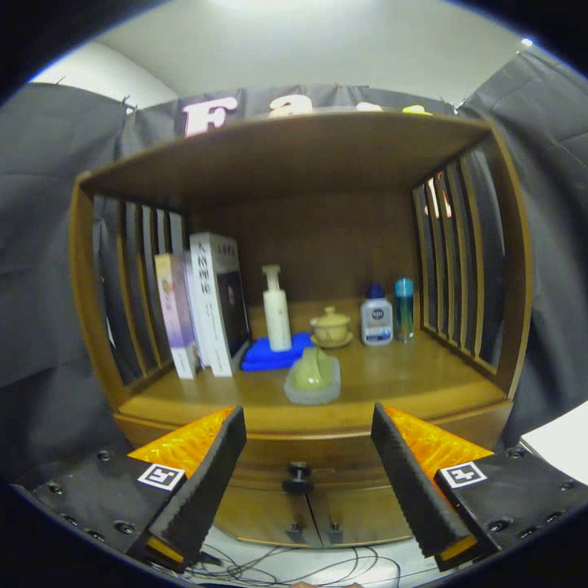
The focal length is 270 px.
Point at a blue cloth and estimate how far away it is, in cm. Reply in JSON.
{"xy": [260, 360], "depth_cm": 43.7}
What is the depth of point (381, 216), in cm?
54.2
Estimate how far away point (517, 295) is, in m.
0.237
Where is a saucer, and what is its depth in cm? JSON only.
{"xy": [340, 344], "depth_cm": 50.6}
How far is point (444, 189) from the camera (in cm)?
38.7
